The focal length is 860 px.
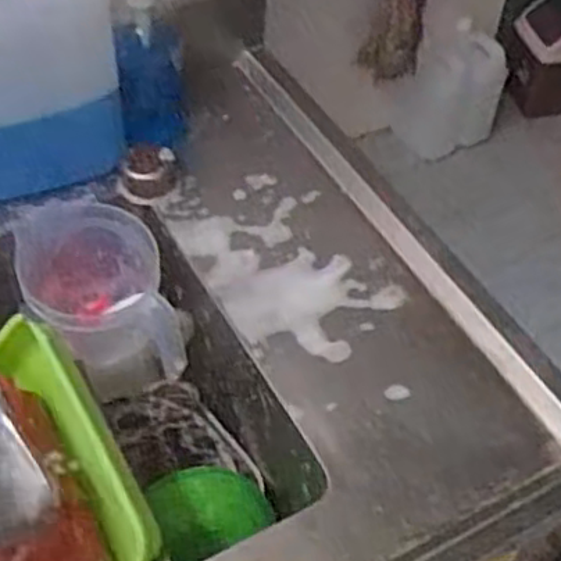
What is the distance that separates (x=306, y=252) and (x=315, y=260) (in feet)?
0.048

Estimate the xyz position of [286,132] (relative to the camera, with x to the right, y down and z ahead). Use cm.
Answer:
(0.8, -19.3, 112.2)

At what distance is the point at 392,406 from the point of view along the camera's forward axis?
869 mm

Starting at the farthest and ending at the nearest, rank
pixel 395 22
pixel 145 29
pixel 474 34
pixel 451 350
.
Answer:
pixel 474 34, pixel 395 22, pixel 145 29, pixel 451 350

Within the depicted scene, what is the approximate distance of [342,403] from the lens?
34.13 inches

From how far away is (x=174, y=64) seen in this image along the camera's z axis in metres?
1.070

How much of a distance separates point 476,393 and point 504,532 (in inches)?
6.22

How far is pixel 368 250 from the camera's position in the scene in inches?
38.91

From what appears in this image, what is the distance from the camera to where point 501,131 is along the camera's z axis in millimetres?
2560

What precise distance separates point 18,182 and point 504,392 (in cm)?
59.2

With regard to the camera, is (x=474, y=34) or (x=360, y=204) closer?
(x=360, y=204)

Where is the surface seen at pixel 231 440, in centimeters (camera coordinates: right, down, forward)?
(-6.0, 19.5, 104.5)

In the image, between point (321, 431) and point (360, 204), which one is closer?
point (321, 431)

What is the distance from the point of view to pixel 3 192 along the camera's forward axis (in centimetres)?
100.1

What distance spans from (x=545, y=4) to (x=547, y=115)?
1.016 feet

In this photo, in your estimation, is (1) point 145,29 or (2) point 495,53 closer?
(1) point 145,29

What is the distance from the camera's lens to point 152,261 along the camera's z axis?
101.5 cm

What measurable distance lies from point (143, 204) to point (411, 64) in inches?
53.77

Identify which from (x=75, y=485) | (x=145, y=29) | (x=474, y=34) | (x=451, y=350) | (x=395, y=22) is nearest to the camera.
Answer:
(x=75, y=485)

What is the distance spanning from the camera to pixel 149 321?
94.3 centimetres

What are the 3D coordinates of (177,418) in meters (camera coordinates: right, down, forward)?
(-0.124, 0.166, 1.032)

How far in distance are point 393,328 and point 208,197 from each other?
0.889 ft

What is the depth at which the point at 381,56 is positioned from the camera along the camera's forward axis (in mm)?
2185
